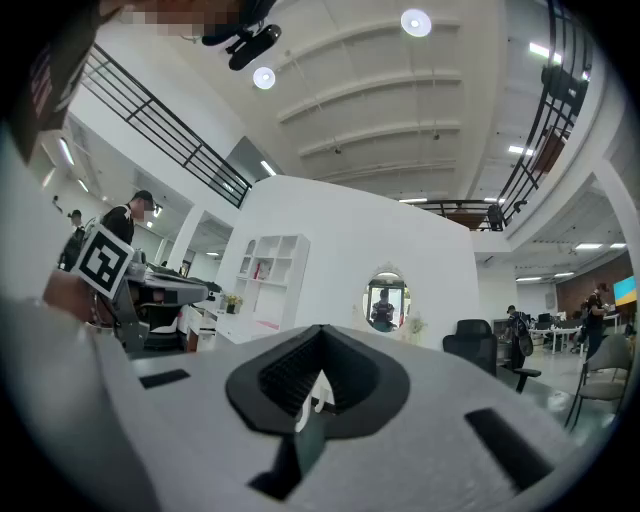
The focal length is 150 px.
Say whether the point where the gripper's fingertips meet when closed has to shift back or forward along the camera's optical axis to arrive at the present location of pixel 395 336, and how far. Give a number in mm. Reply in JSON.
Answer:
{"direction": "forward", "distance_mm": 1057}

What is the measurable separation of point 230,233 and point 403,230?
377.6 cm

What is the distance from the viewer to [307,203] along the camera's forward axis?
2343 millimetres

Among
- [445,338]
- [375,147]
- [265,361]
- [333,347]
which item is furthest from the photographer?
[375,147]

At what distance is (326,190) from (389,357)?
2449 mm

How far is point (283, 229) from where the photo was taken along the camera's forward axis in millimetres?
2322

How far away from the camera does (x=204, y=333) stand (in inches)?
51.81

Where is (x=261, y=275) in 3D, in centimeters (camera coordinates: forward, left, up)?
(193.0, 82.1, -32.8)

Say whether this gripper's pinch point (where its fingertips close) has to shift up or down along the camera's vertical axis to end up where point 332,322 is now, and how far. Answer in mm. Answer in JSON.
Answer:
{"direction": "down", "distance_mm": 689}

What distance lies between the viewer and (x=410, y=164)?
14.885 feet

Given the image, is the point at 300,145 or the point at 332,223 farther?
the point at 300,145

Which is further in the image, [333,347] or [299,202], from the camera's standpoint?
[299,202]

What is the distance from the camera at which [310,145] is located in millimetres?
4900

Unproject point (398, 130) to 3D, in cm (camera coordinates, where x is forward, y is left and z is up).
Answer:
(361.8, -234.8, 373.4)

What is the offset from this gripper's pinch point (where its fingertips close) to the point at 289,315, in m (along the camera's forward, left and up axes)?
(1.459, 0.357, -0.658)

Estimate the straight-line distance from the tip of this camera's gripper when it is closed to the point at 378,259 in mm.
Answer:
1548

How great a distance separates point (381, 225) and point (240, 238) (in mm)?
2548

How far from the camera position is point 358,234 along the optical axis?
1.749m

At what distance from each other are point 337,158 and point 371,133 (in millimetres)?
1554

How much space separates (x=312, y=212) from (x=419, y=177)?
5121 millimetres

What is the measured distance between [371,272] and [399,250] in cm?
38.1

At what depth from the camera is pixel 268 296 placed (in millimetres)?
1926

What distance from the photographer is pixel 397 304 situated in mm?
1310

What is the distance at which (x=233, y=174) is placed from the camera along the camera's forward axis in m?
3.259

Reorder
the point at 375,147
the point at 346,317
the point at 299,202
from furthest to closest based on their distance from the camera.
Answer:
the point at 375,147, the point at 299,202, the point at 346,317

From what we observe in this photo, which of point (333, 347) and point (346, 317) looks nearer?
point (333, 347)

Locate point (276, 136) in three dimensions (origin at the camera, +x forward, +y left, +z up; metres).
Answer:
(4.351, 1.590, 3.970)
